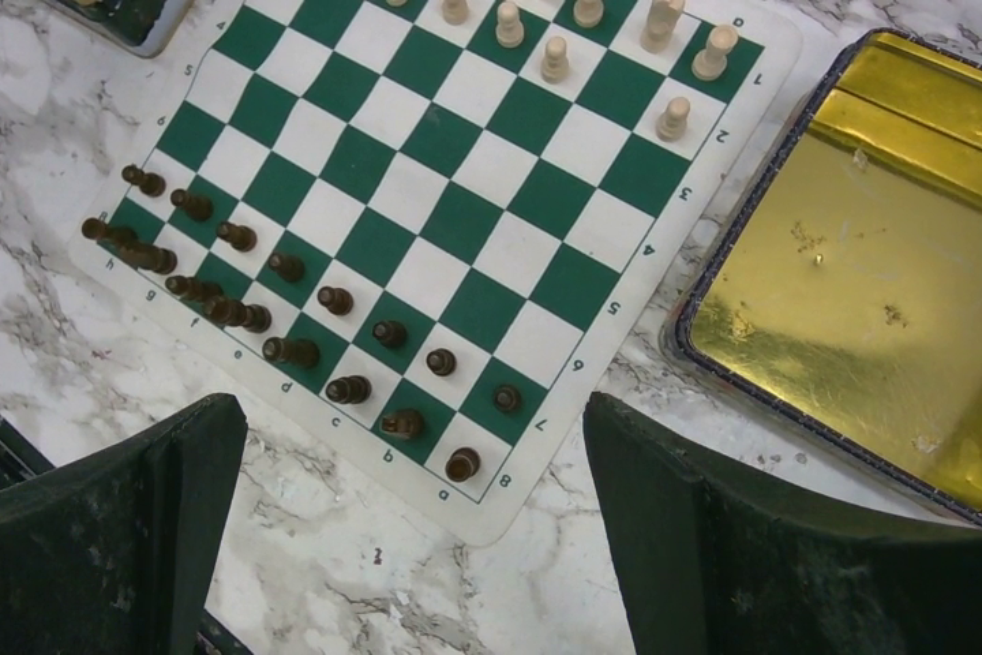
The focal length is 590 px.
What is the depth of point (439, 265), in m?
0.343
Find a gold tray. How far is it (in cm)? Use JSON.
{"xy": [843, 307], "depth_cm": 29.9}
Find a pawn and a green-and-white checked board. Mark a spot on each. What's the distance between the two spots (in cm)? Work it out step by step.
Pawn: pixel (554, 62), depth ~ 32.3 cm
Green-and-white checked board: pixel (473, 191), depth ~ 34.2 cm
Gap in the image plane ~ 8.0 cm
Depth gap = 34.2 - 32.3 = 1.9 cm
Total distance = sqrt(gap in the image plane**2 + depth gap**2) = sqrt(8.0**2 + 1.9**2) = 8.2 cm
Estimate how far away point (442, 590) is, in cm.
32.8
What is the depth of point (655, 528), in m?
0.102
